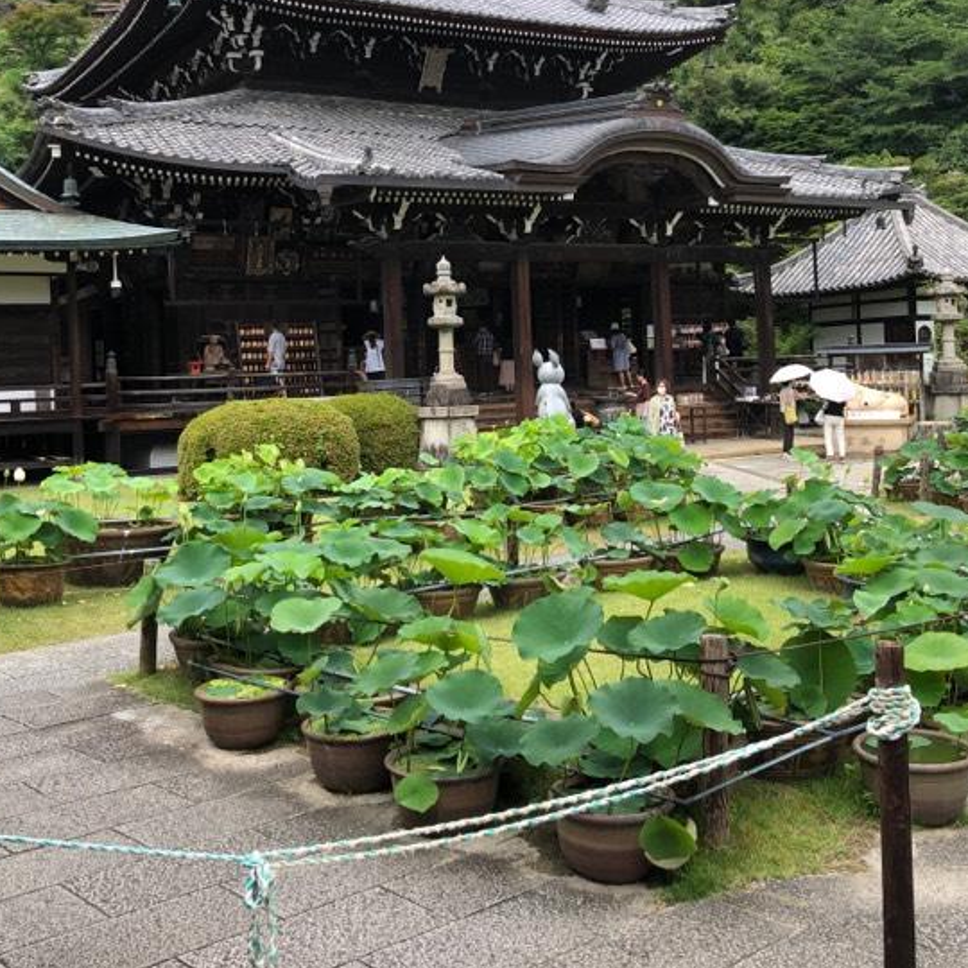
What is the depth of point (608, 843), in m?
3.838
